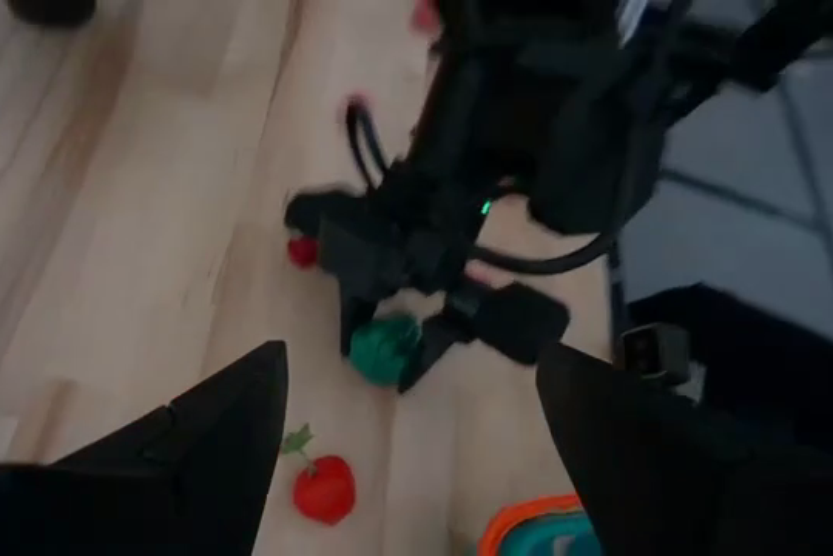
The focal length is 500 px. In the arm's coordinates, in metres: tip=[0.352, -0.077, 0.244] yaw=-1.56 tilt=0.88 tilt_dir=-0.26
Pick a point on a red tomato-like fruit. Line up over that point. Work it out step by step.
Red tomato-like fruit: at (323, 487)
Spot straight below the gripper: (268, 485)
Error right in the image: about 0.029 m
Error up in the image: about -0.003 m
Image right, in the arm's axes = (cos(yaw), sin(yaw)) = (cos(-1.56), sin(-1.56)) = (0.011, -1.000)
Image up, in the arm's axes = (-sin(yaw), cos(yaw)) = (1.000, 0.011)
Move = error right * image right + error up * image up = 0.029 * (0.011, -1.000) + (-0.003) * (1.000, 0.011) = (-0.003, -0.029) m
New position = tip + move = (0.352, -0.077) + (-0.003, -0.029) = (0.349, -0.106) m
Distance to move = sqrt((-0.003)^2 + (-0.029)^2) = 0.029 m
Lined up before the move (within 0.02 m)? 0.029 >= 0.02, so no
